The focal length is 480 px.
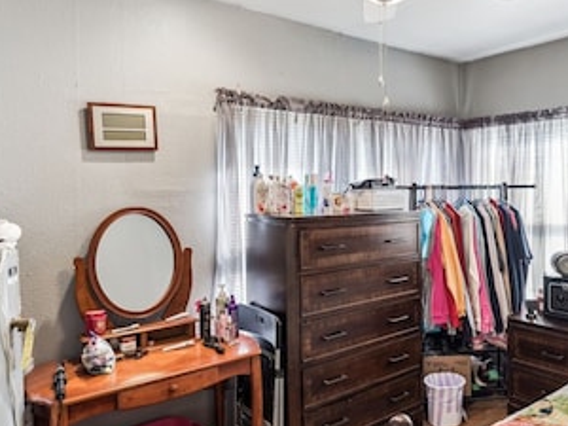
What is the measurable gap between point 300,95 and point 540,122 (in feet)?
5.62

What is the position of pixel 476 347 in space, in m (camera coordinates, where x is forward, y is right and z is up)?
(3.02, 1.31, -0.92)

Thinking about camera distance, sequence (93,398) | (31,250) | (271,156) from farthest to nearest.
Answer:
(271,156)
(31,250)
(93,398)

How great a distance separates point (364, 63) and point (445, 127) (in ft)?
2.89

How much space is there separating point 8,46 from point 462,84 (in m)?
2.99

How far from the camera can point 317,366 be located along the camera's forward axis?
246cm

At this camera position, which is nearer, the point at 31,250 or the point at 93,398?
the point at 93,398

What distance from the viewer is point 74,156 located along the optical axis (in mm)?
2565

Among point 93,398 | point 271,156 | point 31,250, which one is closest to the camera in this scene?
point 93,398

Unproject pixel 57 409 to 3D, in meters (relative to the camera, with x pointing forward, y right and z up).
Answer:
(2.03, -0.76, -0.71)

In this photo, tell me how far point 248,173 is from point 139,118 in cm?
62

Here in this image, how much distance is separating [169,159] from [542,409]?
215 centimetres

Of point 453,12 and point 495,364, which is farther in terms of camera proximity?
point 495,364

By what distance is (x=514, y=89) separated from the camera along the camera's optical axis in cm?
332

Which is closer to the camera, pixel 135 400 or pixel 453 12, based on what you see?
pixel 135 400

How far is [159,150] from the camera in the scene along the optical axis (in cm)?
272

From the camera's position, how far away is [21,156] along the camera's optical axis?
97.4 inches

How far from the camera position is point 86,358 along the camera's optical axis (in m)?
2.27

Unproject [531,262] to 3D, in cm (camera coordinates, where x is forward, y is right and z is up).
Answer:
(314, 180, -36)

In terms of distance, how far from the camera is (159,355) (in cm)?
243

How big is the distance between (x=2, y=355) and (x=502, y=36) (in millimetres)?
3134

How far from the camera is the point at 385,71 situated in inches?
134

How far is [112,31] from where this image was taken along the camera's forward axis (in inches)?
102
